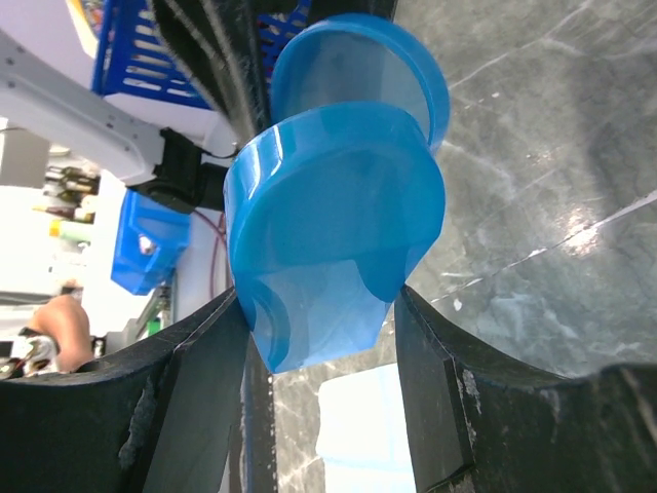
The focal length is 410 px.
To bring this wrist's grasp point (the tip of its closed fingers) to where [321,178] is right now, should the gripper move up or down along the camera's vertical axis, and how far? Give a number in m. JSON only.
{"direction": "up", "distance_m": 0.033}

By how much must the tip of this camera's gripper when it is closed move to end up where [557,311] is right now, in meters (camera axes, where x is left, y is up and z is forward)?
(-0.111, -0.014, 0.042)

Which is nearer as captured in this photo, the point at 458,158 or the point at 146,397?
the point at 146,397

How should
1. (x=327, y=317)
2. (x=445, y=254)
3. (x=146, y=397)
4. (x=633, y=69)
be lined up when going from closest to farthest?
(x=146, y=397) < (x=327, y=317) < (x=633, y=69) < (x=445, y=254)

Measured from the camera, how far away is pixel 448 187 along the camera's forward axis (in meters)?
0.263

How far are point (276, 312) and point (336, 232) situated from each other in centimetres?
3.7

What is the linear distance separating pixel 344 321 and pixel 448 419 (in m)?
0.063

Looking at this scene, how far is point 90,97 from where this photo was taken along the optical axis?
0.395 m

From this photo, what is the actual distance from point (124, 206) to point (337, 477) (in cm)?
82.8

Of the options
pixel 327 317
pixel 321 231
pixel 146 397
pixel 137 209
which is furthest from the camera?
pixel 137 209

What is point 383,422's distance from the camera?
0.276 meters

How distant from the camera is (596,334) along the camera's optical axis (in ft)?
0.577

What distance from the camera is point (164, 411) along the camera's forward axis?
0.240 ft

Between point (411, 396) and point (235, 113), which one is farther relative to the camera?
point (235, 113)

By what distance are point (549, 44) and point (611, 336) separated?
155mm

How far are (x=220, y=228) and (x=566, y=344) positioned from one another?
554mm

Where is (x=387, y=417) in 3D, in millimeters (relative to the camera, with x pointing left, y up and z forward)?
(-35, -118, 274)

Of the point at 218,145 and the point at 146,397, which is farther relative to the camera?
the point at 218,145

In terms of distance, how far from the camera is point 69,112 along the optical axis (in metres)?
0.373

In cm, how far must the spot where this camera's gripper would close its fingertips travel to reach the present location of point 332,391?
21.1

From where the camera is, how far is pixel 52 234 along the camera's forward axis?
91.45 inches

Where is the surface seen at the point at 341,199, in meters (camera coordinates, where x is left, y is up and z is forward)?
(-0.001, 0.010, 0.092)

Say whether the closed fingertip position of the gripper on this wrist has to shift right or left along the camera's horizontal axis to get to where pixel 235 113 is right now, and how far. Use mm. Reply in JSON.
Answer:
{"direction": "left", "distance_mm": 31}

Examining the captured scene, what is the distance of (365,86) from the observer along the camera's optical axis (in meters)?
0.146

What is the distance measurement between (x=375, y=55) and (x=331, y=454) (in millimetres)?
297

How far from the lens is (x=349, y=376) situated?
316mm

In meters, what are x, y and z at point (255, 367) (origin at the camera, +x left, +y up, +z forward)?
(0.092, -0.140, 0.461)
